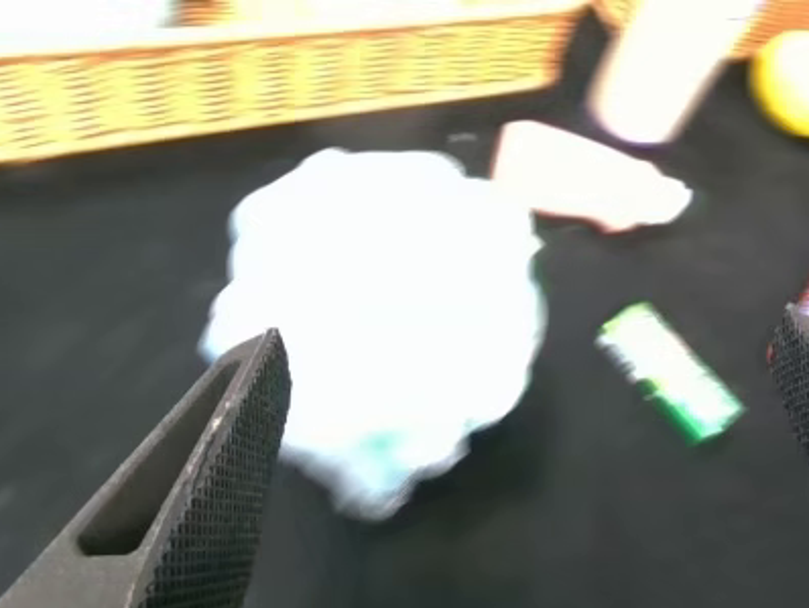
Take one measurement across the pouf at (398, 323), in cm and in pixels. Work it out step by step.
Physical size ≈ 13.1 cm
Opposite edges: (281, 178), (483, 428)
Size in pixels = √((483 − 281)² + (428 − 178)²) = 321 px
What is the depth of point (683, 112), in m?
0.432
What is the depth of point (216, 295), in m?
0.325
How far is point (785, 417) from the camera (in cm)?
37.8
